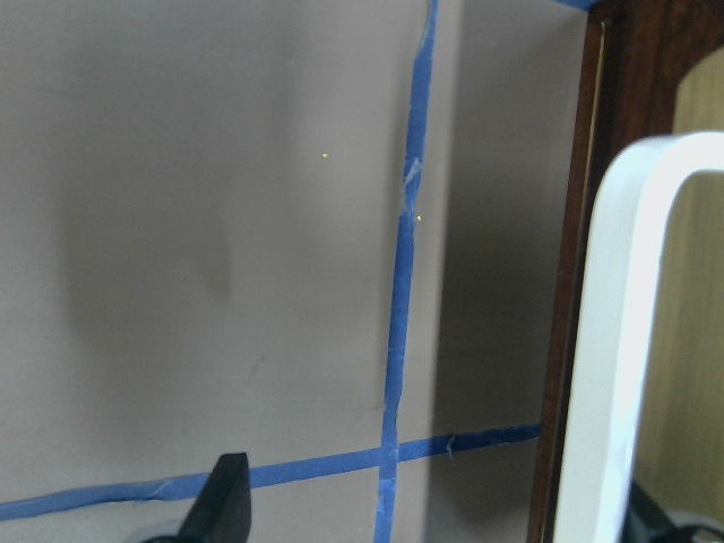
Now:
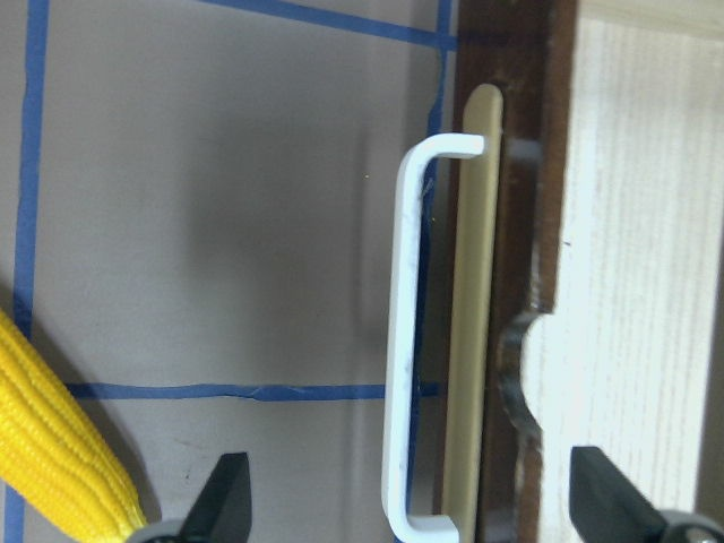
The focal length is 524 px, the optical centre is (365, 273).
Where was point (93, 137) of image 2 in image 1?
out of view
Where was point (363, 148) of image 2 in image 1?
[320, 112]
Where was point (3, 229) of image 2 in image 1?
out of view
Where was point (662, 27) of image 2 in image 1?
out of view
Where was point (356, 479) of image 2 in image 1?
out of view
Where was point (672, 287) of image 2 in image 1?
out of view
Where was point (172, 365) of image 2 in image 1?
[17, 469]
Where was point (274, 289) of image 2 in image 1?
[184, 334]
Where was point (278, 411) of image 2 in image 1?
hidden
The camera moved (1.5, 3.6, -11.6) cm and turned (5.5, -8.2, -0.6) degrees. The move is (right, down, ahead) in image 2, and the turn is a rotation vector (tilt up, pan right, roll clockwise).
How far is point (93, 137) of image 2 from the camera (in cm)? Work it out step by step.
Same point in image 1: out of view, so can't triangulate
Depth by eye ≈ 30.1 cm
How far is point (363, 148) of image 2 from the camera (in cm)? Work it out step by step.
Same point in image 1: (320, 112)
Lens distortion: small
With the camera's turn undone = (320, 112) rotated by (-5.5, 8.2, 0.6) degrees = (397, 166)
Disparity in x = 397 - 363 = 34 px
Pixels from centre = 397 - 365 = 32 px
Depth = (focal length · move right - pixels from centre · move ahead) / disparity = (524 · 1.5 - 32 · (-11.6)) / 34 = (786 - (-371.2)) / 34 = 1157.2 / 34 = 34.0 cm
